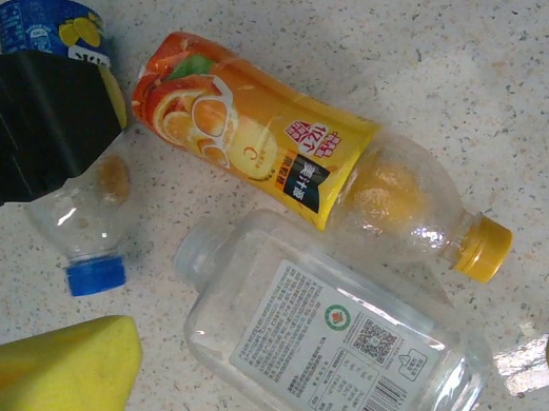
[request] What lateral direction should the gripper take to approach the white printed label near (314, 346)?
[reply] left
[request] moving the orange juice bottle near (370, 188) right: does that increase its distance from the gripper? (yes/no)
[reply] yes
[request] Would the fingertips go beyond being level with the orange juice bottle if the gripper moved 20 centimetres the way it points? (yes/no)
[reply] yes
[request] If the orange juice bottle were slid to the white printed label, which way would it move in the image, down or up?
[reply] down
